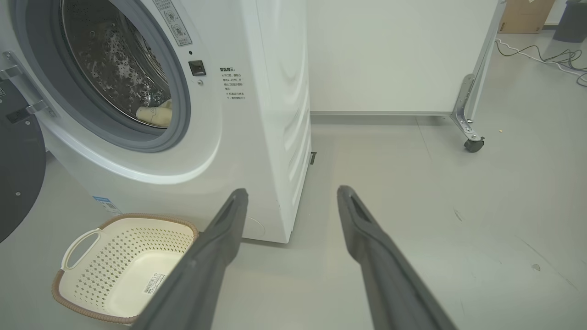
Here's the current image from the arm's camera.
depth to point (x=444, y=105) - 906 millimetres
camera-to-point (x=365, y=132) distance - 988 millimetres
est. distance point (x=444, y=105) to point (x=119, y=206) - 1200 millimetres
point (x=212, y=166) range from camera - 444 millimetres
